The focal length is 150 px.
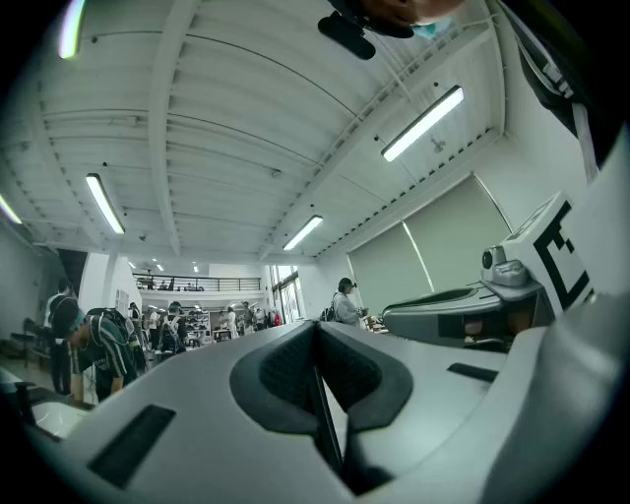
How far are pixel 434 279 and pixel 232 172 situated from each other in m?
4.615

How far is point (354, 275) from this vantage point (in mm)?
4558

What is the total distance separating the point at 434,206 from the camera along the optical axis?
9.810ft

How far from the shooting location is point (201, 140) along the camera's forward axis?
1.268 meters

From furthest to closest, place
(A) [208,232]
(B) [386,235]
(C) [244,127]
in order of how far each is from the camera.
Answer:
(B) [386,235] > (A) [208,232] > (C) [244,127]

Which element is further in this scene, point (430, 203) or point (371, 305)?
point (371, 305)

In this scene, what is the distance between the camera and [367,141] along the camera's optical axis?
186.6 centimetres

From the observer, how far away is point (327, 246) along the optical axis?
16.781 feet

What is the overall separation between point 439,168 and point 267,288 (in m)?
6.442

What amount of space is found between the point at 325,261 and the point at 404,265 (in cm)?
257.7

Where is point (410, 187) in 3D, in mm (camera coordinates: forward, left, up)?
(3101, -2329, 1487)

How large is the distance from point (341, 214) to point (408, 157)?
1893mm

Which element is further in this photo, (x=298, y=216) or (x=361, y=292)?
(x=361, y=292)

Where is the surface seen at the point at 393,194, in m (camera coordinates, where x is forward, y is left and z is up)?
(3.223, -1.879, 1.306)

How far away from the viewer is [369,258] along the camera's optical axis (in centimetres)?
423.4

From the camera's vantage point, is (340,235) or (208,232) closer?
(208,232)

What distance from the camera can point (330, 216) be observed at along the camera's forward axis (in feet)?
11.478

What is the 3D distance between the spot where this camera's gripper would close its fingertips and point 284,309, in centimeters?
611.8

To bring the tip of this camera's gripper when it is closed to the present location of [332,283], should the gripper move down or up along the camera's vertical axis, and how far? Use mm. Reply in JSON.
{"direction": "down", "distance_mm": 1162}

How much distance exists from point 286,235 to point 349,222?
1.760m

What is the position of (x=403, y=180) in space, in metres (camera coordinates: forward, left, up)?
(2.826, -1.934, 1.497)

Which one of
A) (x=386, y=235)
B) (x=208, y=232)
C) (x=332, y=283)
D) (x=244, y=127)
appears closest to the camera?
(x=244, y=127)

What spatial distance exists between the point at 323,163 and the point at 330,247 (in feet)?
10.824

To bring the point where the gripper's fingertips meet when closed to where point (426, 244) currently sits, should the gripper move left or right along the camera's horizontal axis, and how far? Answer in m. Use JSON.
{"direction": "right", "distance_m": 2.740}

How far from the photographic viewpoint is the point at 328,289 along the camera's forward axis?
5056 millimetres

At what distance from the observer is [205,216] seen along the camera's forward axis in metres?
2.400

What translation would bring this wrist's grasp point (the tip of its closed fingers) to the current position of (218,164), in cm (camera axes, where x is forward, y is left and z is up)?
(153.6, 132.4, 118.9)
